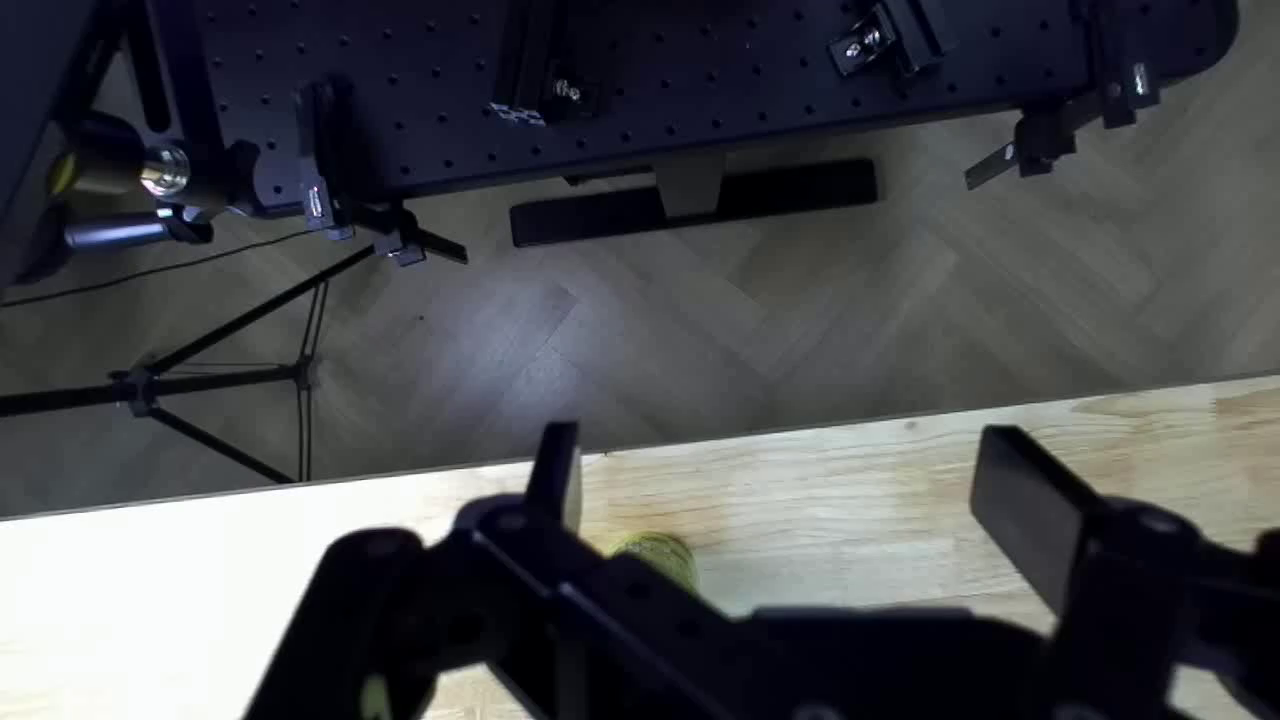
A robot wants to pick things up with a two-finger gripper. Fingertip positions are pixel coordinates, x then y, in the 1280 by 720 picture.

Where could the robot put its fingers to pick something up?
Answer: [[293, 172], [350, 139]]

